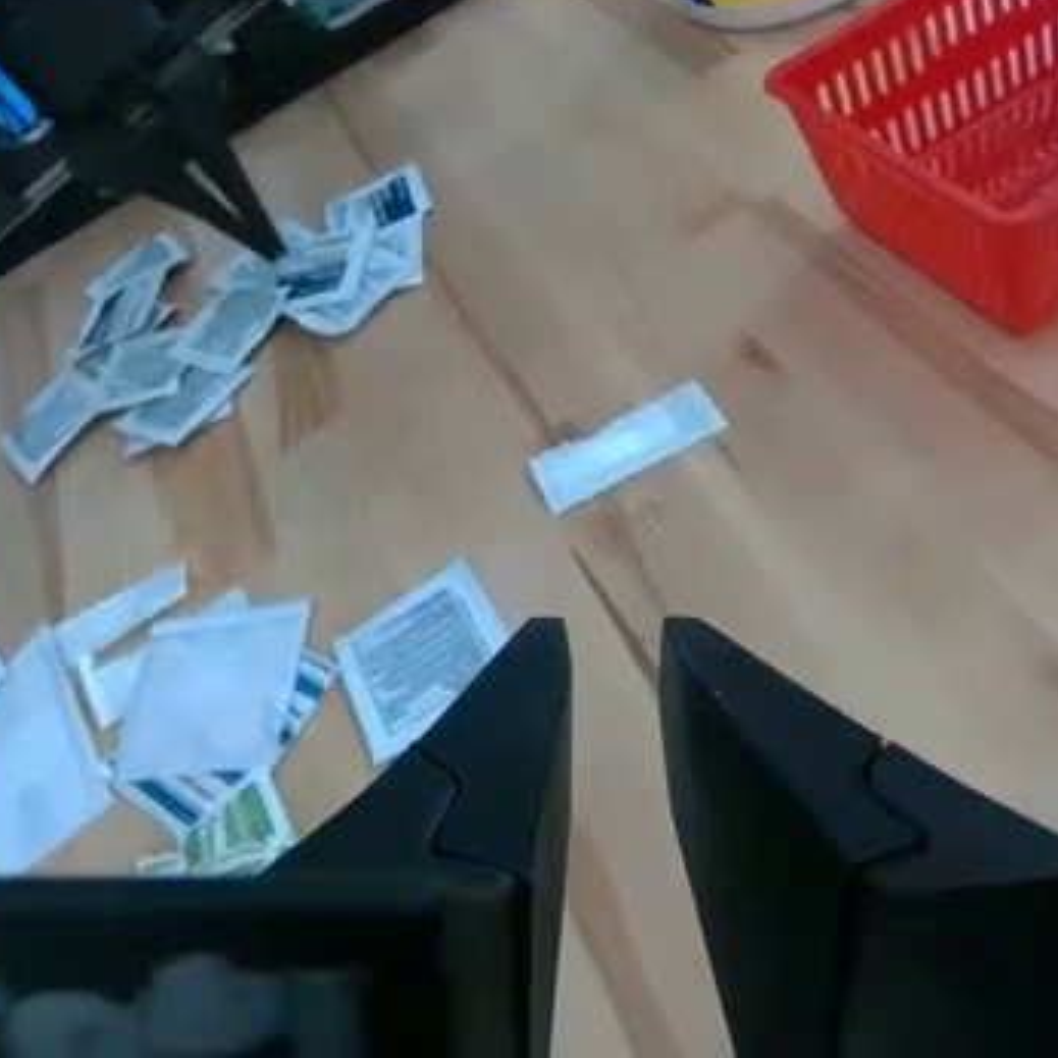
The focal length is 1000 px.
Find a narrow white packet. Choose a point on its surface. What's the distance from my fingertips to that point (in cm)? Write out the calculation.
Where the fingertips would meet: pixel (637, 678), depth: about 10.9 cm
Narrow white packet: pixel (677, 420), depth: about 31.7 cm
Ahead = object depth - fingertip depth = 31.7 - 10.9 = 20.8 cm
Right of the fingertips: about 3.3 cm
Down from the fingertips: about -4.6 cm
Straight-line distance = sqrt(ahead^2 + right^2 + down^2) = sqrt(20.8^2 + 3.3^2 + (-4.6)^2) = 21.6 cm
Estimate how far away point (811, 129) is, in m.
0.31
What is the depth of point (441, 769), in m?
0.07
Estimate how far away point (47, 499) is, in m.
0.42
